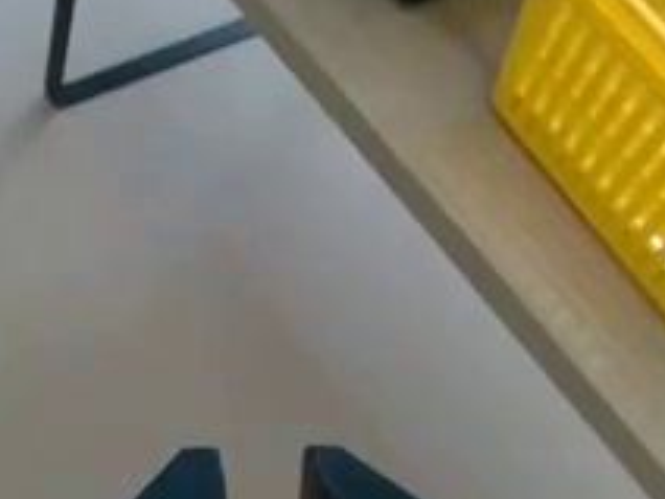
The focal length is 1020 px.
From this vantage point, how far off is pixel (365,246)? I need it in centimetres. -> Close to 46 cm.
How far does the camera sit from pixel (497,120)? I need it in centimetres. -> Depth: 32 cm.
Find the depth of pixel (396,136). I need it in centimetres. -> Looks like 30 cm.
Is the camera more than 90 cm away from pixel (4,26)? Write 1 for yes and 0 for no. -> 0
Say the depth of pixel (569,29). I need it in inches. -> Somewhere near 11 in.
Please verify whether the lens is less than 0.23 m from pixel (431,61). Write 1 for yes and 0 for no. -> 0
